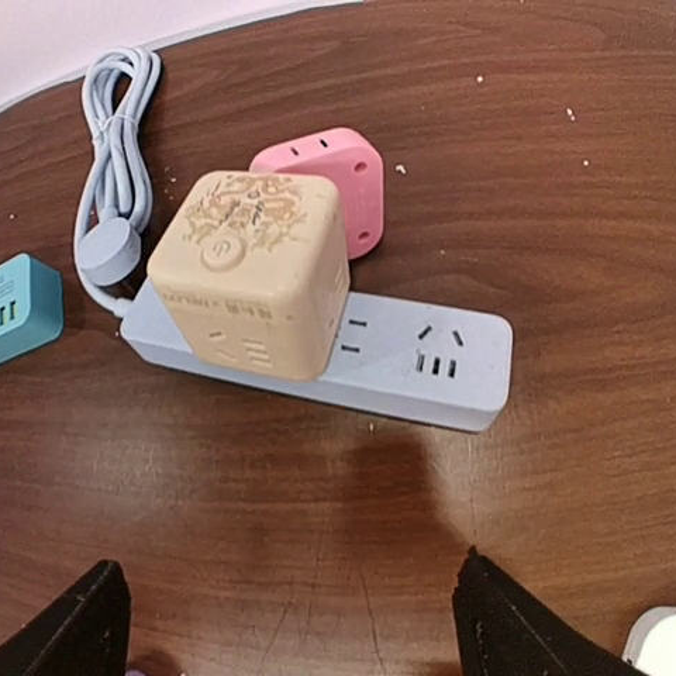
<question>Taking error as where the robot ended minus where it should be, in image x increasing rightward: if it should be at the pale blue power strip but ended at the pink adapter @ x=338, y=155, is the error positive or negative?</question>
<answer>positive</answer>
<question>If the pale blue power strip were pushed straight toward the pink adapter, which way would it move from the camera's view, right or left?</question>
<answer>right</answer>
